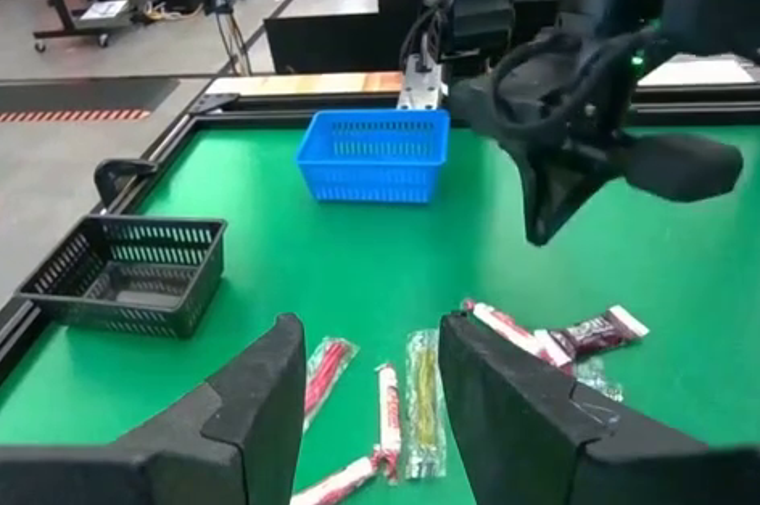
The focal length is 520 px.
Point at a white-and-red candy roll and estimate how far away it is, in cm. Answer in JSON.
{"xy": [388, 451], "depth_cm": 33.2}
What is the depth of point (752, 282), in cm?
40.6
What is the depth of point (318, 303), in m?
0.450
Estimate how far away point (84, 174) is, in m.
2.465
